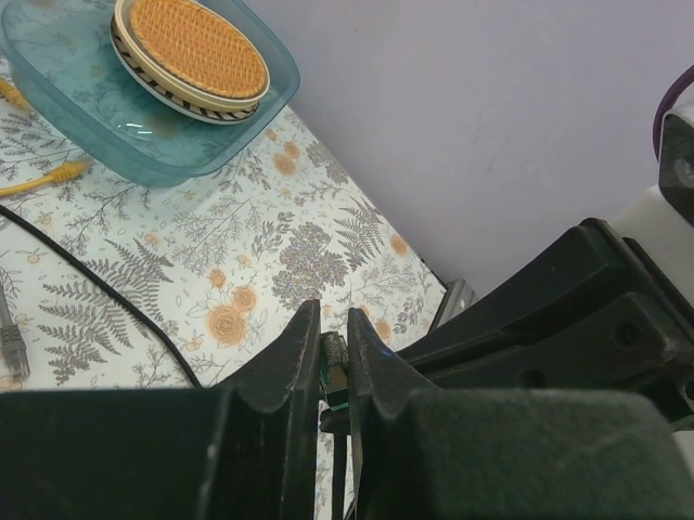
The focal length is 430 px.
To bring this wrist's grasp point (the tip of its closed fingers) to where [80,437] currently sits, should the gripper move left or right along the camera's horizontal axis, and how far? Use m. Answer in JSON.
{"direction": "left", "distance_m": 0.018}

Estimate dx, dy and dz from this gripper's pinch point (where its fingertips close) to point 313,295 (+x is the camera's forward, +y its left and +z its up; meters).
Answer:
(0.412, 0.031, -0.023)

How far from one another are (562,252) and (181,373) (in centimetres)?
36.4

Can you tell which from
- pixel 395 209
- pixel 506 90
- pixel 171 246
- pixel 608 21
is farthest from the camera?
pixel 395 209

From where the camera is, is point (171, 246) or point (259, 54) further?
point (259, 54)

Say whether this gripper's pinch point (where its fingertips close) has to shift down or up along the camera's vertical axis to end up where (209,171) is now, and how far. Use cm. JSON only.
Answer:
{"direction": "up", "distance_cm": 11.3}

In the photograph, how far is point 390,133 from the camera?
2.316 ft

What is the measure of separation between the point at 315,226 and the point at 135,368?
317 mm

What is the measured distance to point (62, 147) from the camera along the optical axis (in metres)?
0.43

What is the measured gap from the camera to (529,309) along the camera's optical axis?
0.504 ft

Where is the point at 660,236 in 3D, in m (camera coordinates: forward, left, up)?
(0.155, -0.119, 0.010)

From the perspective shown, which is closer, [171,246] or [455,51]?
[171,246]

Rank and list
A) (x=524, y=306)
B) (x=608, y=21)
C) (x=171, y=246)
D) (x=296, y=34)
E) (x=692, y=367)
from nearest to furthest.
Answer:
(x=692, y=367), (x=524, y=306), (x=171, y=246), (x=608, y=21), (x=296, y=34)

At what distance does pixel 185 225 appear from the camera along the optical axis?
1.590 feet

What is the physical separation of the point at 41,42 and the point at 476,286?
73.6 cm

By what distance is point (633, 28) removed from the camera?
0.50 m

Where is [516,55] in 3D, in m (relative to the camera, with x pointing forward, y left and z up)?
(0.571, -0.242, 0.283)

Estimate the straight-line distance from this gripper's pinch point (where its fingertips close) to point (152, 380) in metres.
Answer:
0.31

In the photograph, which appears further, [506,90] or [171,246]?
[506,90]

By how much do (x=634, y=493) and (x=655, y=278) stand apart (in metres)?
0.14

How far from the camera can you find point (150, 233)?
1.485ft

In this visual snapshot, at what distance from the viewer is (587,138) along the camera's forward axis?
0.58 meters

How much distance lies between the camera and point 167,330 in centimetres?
41.9

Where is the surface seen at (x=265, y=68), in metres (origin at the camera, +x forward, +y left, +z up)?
(0.605, 0.105, 0.279)

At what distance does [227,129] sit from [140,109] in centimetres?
11.1

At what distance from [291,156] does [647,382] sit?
0.59 metres

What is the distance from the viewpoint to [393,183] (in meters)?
0.75
